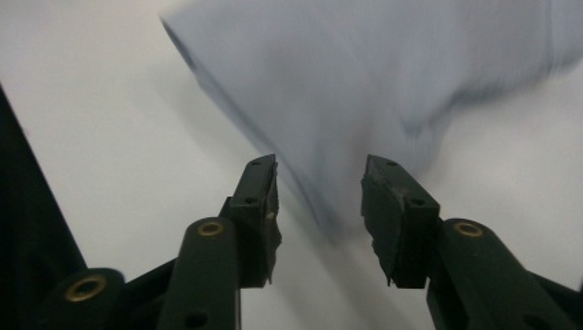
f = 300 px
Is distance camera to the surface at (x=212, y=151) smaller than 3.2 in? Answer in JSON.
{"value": false}
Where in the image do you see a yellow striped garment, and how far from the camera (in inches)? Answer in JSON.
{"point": null, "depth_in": null}
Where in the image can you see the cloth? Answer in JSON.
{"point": [358, 88]}
